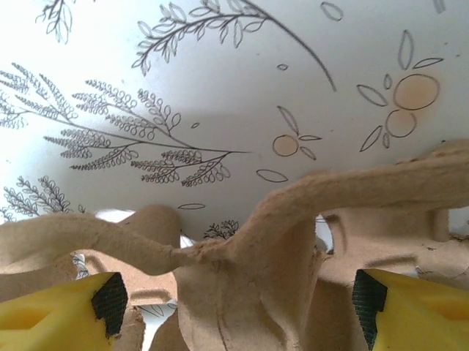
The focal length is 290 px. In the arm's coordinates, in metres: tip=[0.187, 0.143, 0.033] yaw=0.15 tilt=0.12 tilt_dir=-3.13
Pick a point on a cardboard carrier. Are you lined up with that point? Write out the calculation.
Cardboard carrier: at (234, 256)
Spot straight below the gripper: (240, 284)
Gap right in the image ≈ -0.001 m
Gap up in the image ≈ 0.010 m
Image right, in the arm's axes = (cos(yaw), sin(yaw)) = (cos(0.15), sin(0.15)) = (0.989, 0.149)
Image up, in the arm's axes = (-sin(yaw), cos(yaw)) = (-0.149, 0.989)
Move = gap right × image right + gap up × image up = -0.001 × (0.989, 0.149) + 0.010 × (-0.149, 0.989) = (-0.002, 0.010) m
Goal = tip + move = (0.187, 0.143) + (-0.002, 0.010) = (0.185, 0.153) m
Distance to move = √((-0.002)² + 0.010²) = 0.010 m
Lined up (within 0.02 m)? 0.010 < 0.02, so yes
